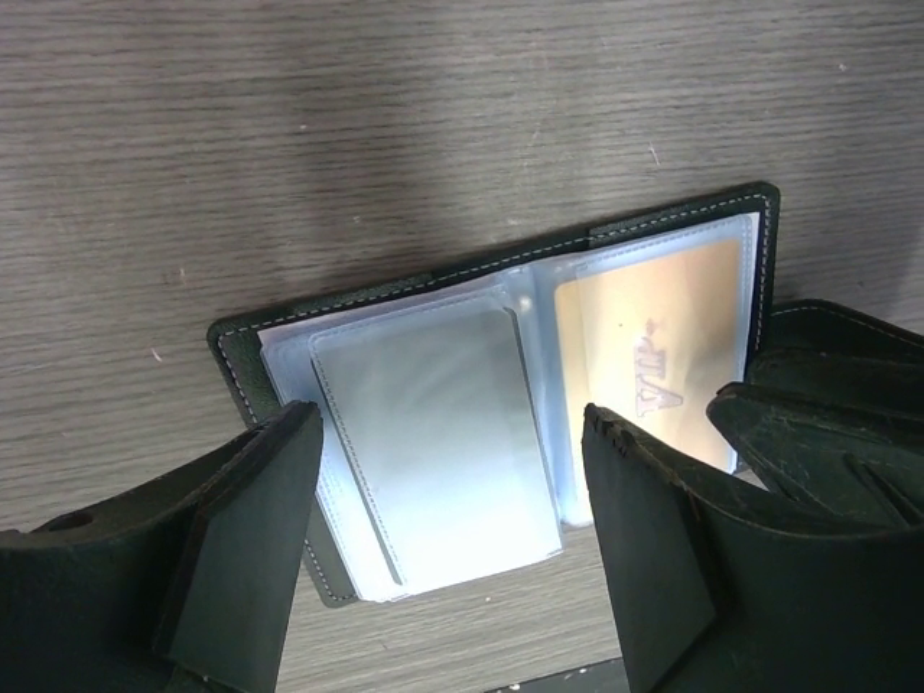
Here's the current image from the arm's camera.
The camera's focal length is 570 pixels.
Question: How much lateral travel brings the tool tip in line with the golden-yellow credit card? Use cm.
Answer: right 5.7

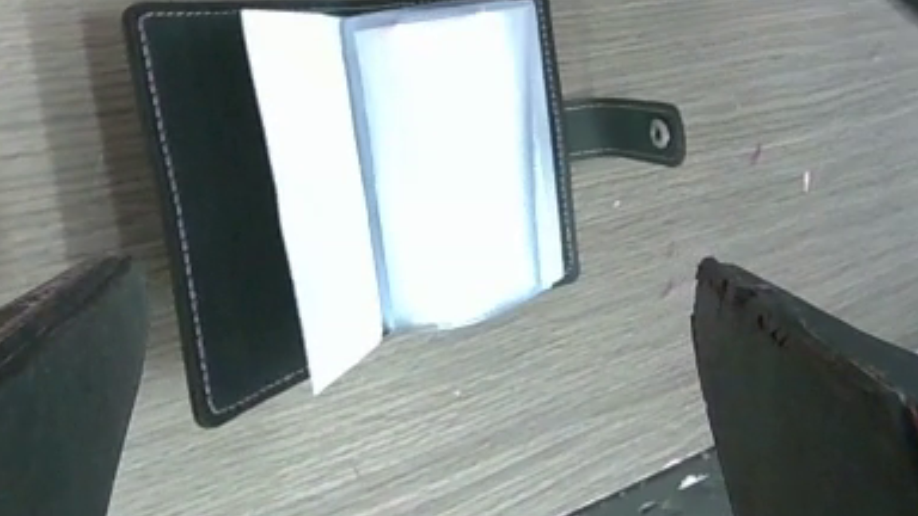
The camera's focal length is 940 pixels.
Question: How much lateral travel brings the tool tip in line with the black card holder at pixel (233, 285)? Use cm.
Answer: left 4.7

